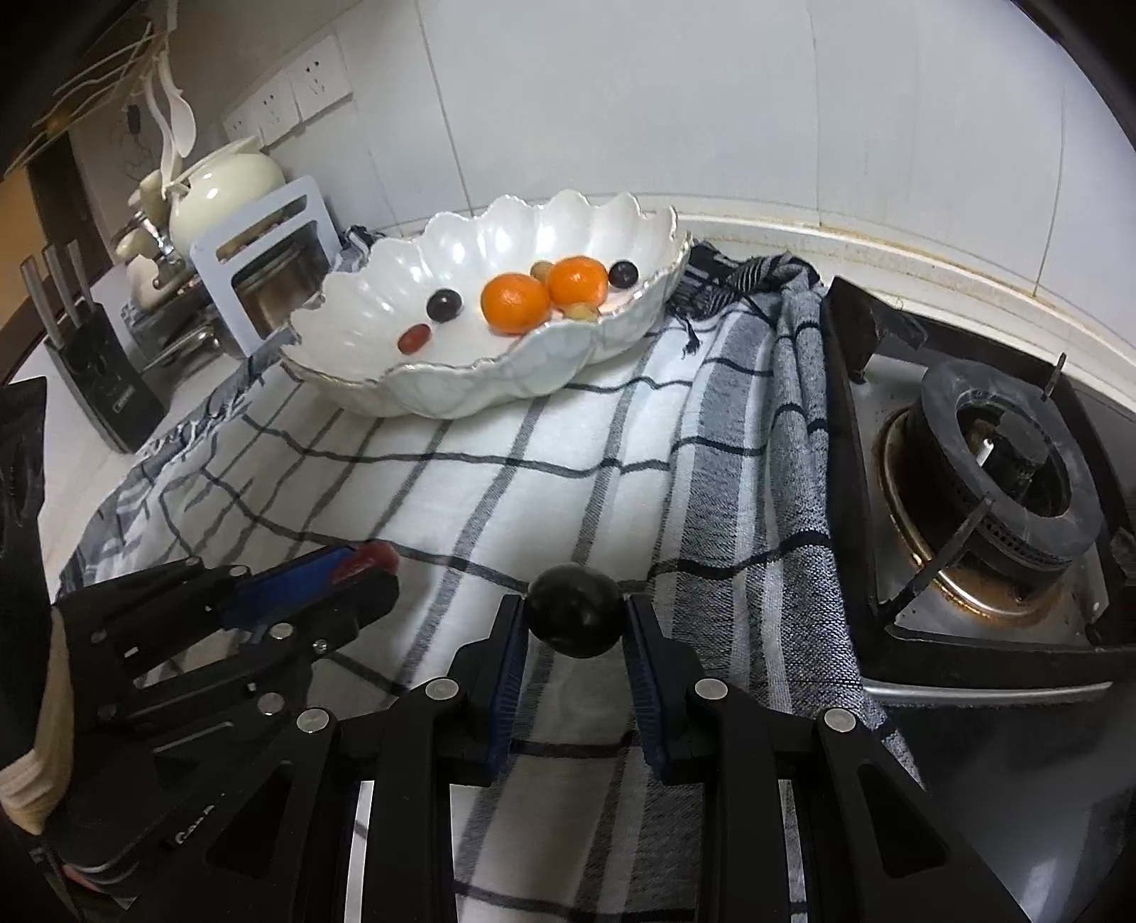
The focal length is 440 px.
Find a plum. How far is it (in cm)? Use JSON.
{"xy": [574, 620], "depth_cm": 10.8}
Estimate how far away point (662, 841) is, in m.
0.099
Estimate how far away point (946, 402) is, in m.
0.142
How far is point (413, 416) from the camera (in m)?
0.264
